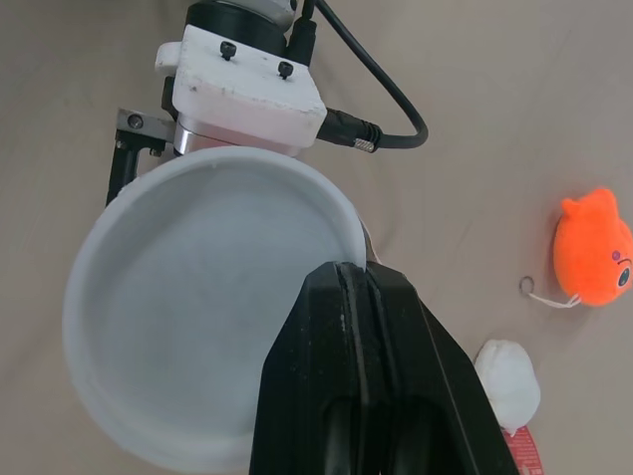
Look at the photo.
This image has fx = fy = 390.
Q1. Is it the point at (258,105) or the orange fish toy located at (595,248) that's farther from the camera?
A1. The orange fish toy located at (595,248) is further.

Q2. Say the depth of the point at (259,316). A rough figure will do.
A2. I'd estimate 10 centimetres.

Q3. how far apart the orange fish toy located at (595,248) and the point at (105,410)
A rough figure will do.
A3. Looks like 38 centimetres.

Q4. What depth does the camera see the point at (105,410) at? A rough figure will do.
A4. Approximately 8 centimetres.

